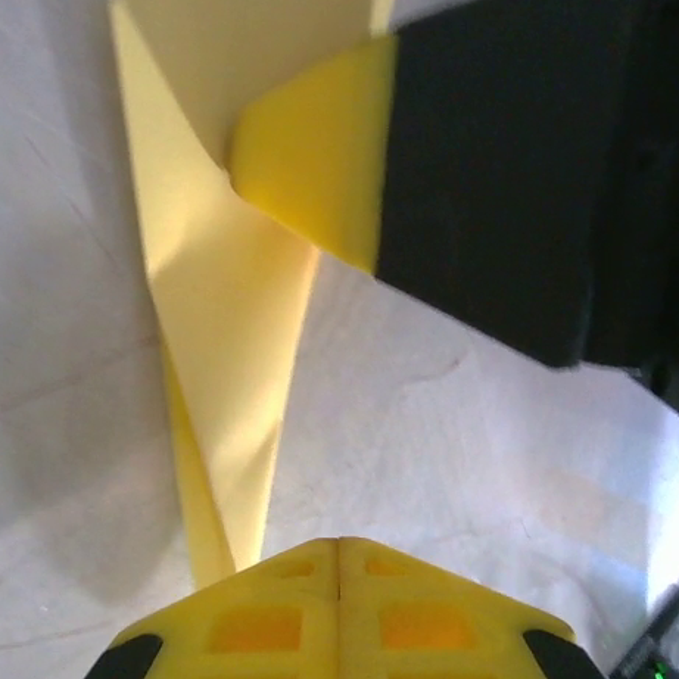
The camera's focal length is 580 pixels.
To reach the paper at (199,55), the hand has to go left.
The forward offset of the paper at (199,55) from the gripper's fingertips along the approach axis is 4.7 centimetres.
The TCP, moving up or down in the tool frame to center on the paper at (199,55), needs to go 7.5 centimetres up.
